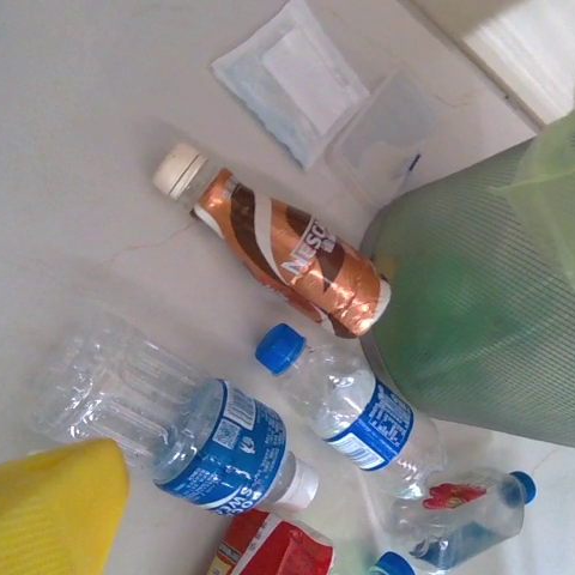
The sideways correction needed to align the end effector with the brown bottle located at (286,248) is 43 millimeters left.
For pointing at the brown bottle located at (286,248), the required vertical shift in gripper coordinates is down.
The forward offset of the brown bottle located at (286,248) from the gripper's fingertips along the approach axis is 197 millimeters.
